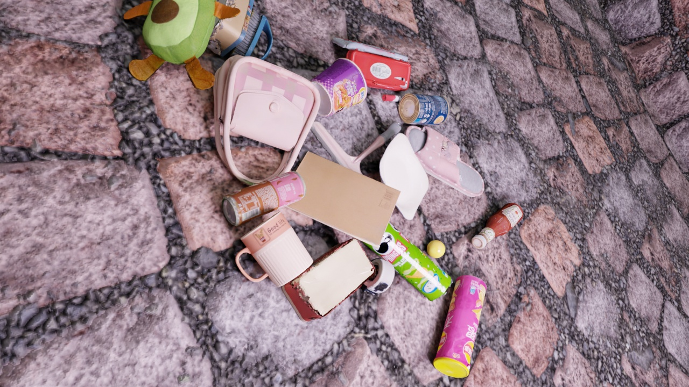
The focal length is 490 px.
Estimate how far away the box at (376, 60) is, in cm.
122.2
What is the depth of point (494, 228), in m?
1.225
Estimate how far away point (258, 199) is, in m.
0.855
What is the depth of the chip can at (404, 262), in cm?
102.6
